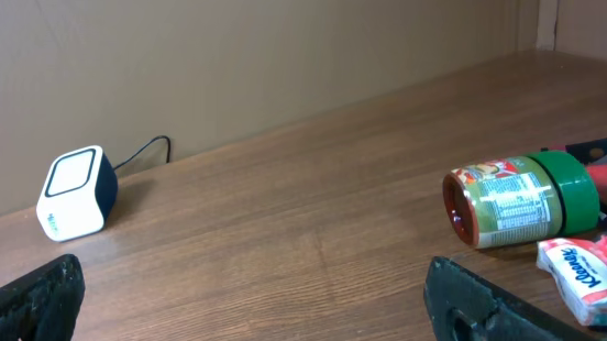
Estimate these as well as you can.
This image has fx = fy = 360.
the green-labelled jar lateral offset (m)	0.197 to the right
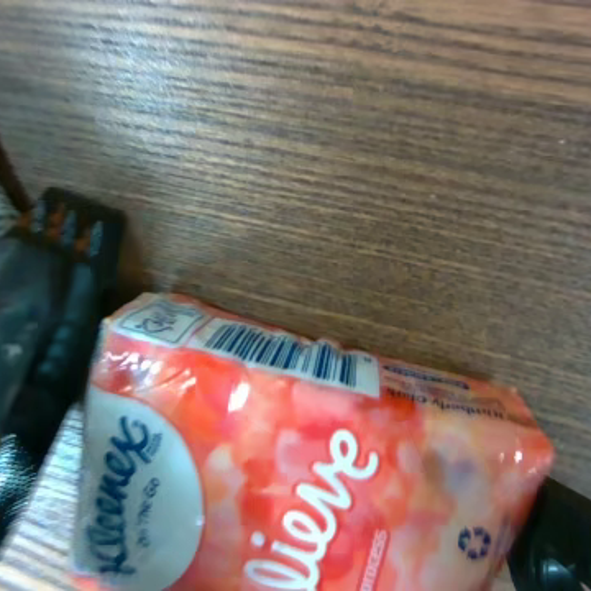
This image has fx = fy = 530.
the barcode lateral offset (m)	0.013 to the right
